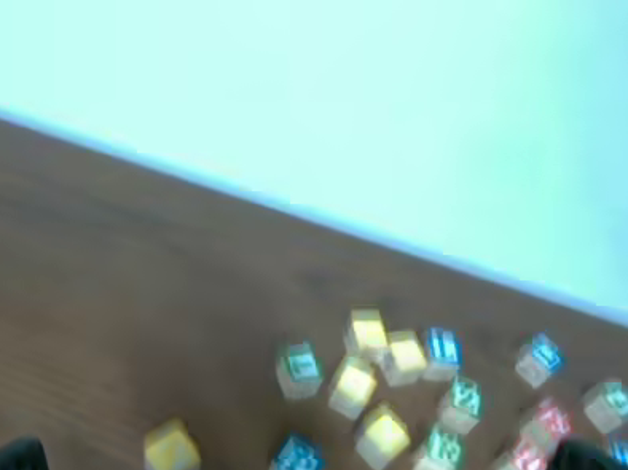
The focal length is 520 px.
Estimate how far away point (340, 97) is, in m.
0.531
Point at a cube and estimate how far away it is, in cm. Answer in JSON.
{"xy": [171, 451], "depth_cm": 38.0}
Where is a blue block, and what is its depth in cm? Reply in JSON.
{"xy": [547, 356], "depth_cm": 52.9}
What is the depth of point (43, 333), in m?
0.457
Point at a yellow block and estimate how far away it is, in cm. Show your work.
Location: (383, 424)
Endpoints: (370, 414), (402, 449)
Span in pixels = sqrt((402 - 370)**2 + (449 - 414)**2) = 47 px
Physical span ~ 3.8 cm
Depth = focal length * physical span / span in pixels = 520 * 3.8 / 47 = 42.0 cm
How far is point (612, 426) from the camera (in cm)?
50.8
